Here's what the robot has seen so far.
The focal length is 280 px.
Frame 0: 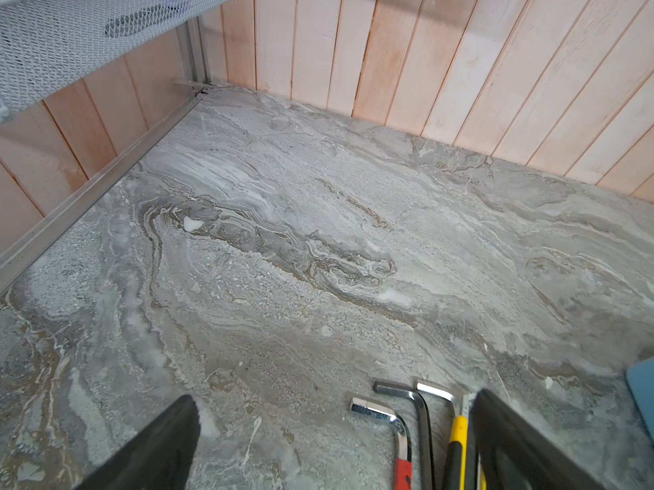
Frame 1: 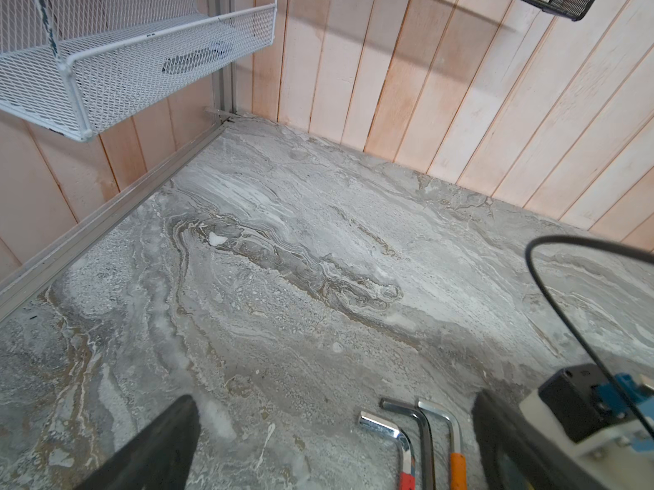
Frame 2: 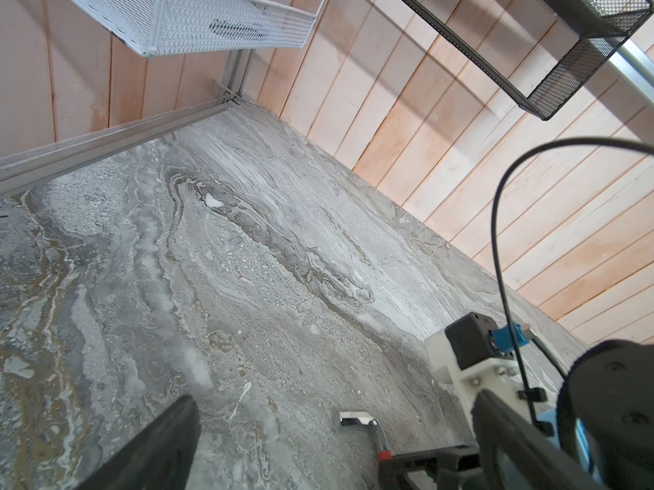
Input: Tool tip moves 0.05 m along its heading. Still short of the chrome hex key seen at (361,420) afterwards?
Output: yes
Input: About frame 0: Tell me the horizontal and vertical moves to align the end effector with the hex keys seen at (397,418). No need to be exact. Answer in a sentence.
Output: That's 0.05 m right and 0.13 m down.
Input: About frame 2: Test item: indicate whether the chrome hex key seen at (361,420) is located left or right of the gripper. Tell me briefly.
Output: Confirmed: right.
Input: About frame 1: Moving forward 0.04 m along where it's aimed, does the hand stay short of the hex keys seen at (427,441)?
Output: yes
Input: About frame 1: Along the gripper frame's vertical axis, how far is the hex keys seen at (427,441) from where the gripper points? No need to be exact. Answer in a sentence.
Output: Offset is 0.16 m down.
